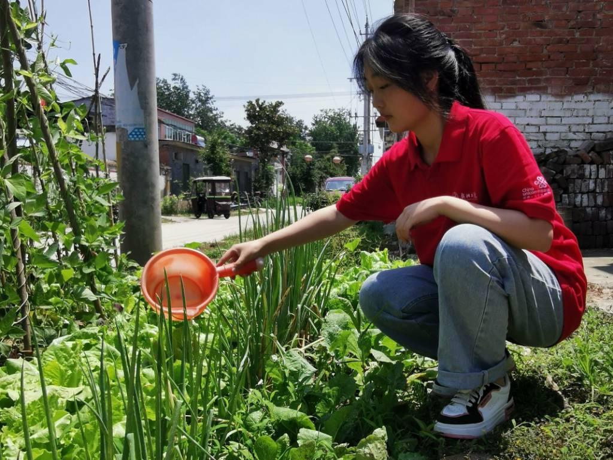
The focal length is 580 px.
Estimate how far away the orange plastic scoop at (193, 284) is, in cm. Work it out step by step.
Edge pixels: (141, 274), (235, 274)
Real size ≈ 30.2 cm
Size in pixels = 235 - 141 = 94 px
Distance = focal length · real size / size in pixels = 580 · 30.2 / 94 = 186.3 cm
